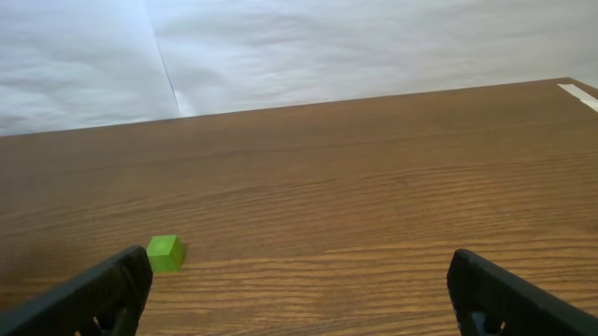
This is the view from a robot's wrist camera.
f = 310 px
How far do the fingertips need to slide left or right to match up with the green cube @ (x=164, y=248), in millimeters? left 141 millimeters
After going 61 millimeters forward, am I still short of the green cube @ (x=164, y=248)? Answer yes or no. yes
